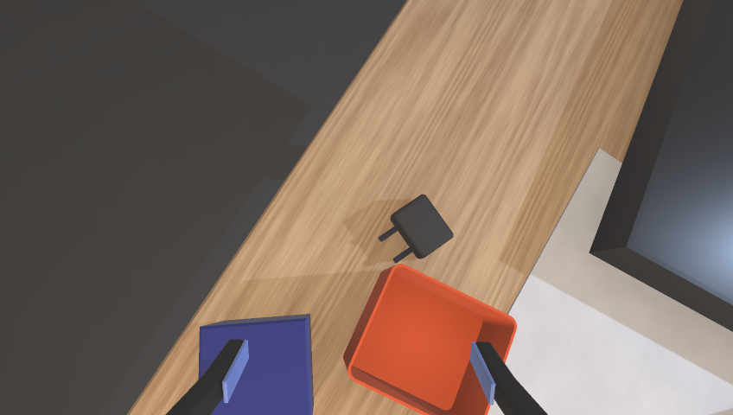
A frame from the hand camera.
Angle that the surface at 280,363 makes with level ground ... 0 deg
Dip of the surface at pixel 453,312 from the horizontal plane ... 0 deg
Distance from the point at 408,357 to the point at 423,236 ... 8.7 cm
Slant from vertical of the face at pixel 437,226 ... 90 deg
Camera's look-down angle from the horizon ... 76 deg
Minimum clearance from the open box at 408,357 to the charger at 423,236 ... 0.5 cm
